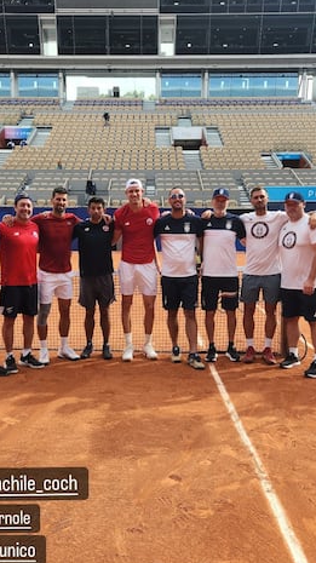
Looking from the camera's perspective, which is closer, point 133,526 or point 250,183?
point 133,526

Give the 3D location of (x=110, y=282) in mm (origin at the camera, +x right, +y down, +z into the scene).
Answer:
(-652, 20, 6548)

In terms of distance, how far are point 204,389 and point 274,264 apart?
1954mm

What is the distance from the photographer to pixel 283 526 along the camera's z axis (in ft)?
10.5

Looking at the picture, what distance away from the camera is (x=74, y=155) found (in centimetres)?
3073

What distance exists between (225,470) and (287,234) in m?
3.32

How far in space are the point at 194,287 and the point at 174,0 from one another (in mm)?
36203

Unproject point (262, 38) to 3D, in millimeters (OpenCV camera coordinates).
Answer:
(7759, -18181, 37067)

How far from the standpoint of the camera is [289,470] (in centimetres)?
388

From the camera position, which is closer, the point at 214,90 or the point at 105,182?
the point at 105,182

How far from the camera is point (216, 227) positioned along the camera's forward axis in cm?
637

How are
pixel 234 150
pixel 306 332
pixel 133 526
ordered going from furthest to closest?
pixel 234 150
pixel 306 332
pixel 133 526

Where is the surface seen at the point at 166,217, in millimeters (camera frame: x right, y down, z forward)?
(109, -849, 6412)

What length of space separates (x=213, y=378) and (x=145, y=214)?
2326 mm

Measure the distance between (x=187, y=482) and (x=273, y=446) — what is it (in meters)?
1.00

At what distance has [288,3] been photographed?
36.5 meters

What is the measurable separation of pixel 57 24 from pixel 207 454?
38.6 meters

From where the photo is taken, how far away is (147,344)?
22.7 feet

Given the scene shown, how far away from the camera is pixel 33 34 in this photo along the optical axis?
36.3 metres

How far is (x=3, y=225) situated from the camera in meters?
6.01

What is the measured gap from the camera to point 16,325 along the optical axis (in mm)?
8857

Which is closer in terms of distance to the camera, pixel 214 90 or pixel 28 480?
pixel 28 480

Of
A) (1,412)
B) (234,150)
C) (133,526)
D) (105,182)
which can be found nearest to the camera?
(133,526)
